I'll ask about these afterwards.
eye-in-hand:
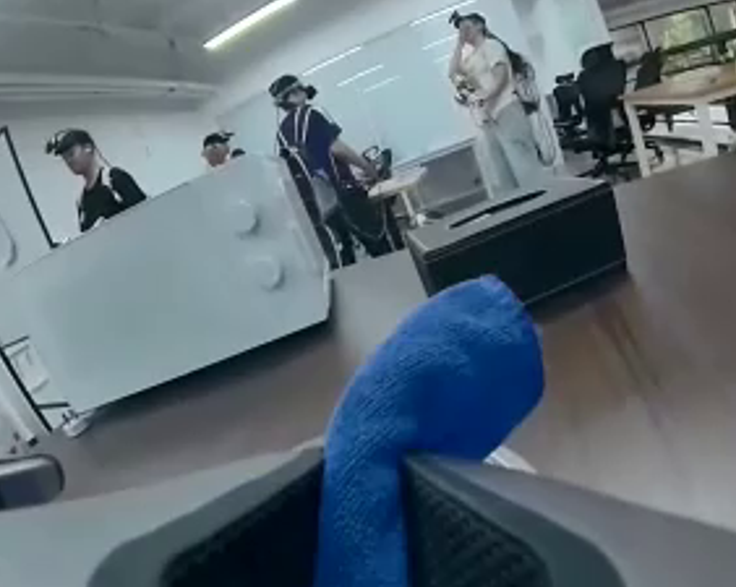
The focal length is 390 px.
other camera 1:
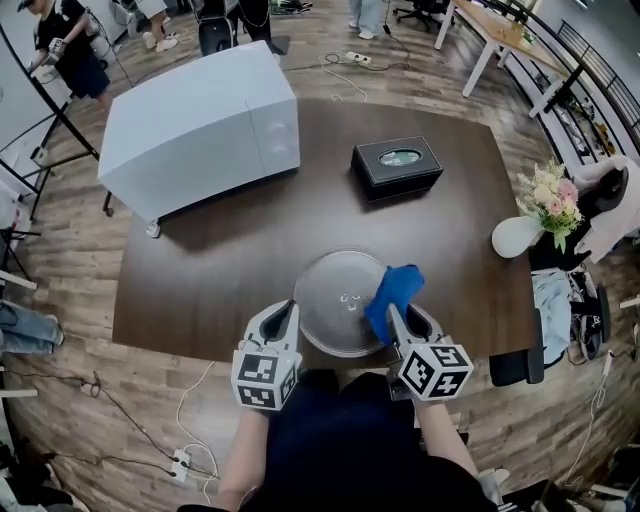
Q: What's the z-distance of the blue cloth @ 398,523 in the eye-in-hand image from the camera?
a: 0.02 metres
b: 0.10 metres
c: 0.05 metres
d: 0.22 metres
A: b
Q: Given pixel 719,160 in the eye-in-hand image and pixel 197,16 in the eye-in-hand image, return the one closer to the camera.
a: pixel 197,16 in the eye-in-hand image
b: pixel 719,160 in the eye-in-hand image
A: b
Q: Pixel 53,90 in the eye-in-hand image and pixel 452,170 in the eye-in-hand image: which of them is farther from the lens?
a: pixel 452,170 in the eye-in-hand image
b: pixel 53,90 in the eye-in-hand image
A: a
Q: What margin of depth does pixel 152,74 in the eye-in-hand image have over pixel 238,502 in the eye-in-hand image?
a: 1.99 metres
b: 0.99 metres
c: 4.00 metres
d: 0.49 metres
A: c
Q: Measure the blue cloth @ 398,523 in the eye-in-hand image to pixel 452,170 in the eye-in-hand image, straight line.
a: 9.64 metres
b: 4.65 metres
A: b
